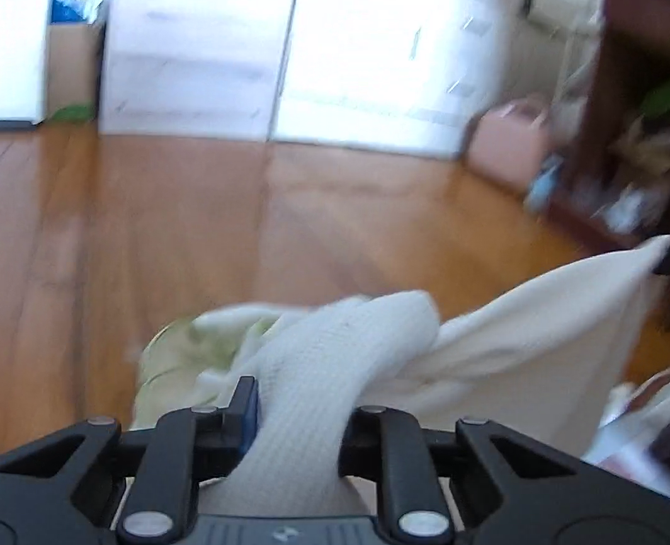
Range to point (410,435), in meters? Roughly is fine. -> Approximately 0.09 meters.
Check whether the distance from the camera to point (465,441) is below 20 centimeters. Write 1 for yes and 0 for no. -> 1
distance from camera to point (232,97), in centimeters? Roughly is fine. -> Looks like 114 centimeters.
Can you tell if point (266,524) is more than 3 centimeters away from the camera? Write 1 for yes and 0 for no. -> 1
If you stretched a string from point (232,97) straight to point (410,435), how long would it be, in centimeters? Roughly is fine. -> It's about 119 centimeters.
